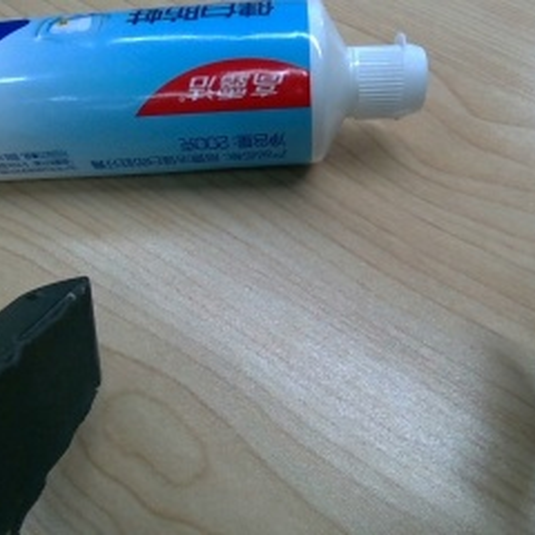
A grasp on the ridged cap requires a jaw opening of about 0.7 in.
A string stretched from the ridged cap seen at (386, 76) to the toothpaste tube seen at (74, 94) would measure 2.7 in.
